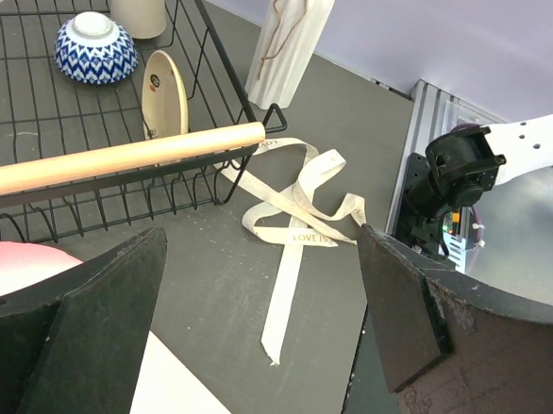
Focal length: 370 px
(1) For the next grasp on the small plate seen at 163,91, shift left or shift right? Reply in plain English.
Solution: The lateral correction needed for the small plate seen at 163,91 is to the left.
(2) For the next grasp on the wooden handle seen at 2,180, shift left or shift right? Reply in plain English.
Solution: The lateral correction needed for the wooden handle seen at 2,180 is to the left.
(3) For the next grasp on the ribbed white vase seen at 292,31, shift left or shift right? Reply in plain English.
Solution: The lateral correction needed for the ribbed white vase seen at 292,31 is to the right.
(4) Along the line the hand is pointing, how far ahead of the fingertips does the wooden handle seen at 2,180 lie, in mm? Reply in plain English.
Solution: The approach depth from the fingertips to the wooden handle seen at 2,180 is about 76mm.
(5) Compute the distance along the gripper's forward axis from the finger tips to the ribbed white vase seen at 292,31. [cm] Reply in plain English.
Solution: The axial distance from the jaws to the ribbed white vase seen at 292,31 is 38.3cm.
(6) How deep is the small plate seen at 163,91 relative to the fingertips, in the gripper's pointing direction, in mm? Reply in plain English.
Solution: The approach-axis offset between the TCP and the small plate seen at 163,91 is 317mm.
